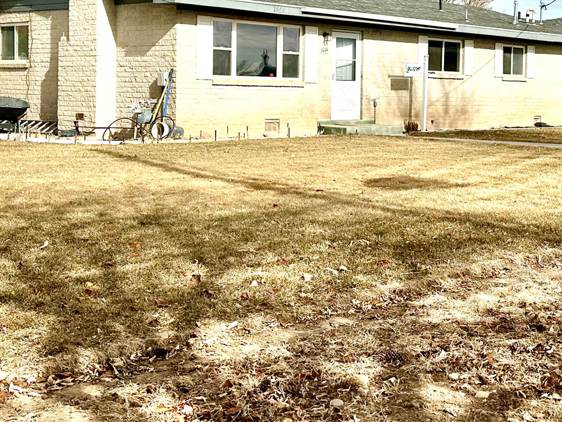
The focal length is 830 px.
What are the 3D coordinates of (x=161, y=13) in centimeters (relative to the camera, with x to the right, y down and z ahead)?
(-237, -400, 1712)

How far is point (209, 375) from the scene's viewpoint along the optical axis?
4079 millimetres

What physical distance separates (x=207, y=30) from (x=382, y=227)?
423 inches

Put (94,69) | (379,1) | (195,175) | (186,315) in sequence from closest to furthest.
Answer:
(186,315) → (195,175) → (94,69) → (379,1)

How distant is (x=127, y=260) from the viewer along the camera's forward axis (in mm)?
6454

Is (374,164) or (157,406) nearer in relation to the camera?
(157,406)

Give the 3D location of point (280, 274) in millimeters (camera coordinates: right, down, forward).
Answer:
(17, 431, 5936)

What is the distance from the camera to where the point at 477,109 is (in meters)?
22.9

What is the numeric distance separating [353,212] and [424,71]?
13.1 metres

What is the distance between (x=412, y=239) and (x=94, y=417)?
3.80 meters

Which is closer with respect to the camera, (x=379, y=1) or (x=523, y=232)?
(x=523, y=232)

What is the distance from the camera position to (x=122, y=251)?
6724mm

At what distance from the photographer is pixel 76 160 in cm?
1323

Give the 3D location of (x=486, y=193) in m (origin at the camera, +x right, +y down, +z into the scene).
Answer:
(2.38, -0.19, 9.46)

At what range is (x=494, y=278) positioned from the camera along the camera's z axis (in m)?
5.67

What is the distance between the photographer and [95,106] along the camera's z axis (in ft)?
59.3

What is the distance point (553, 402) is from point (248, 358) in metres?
1.54

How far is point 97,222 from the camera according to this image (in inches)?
310

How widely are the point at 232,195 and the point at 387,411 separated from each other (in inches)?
240

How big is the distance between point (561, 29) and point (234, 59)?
15107 millimetres

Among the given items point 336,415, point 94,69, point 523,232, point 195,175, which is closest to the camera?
point 336,415

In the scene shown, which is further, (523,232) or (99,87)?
(99,87)

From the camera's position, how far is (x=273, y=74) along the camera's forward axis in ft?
61.0
